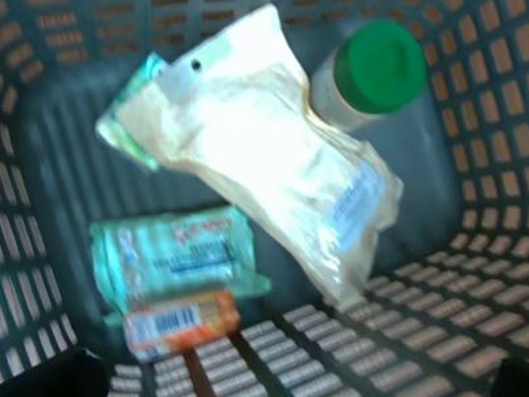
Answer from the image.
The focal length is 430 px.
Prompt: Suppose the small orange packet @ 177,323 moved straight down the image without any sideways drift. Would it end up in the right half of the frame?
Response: no

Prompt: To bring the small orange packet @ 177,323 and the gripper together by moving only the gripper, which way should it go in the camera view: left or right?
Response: left

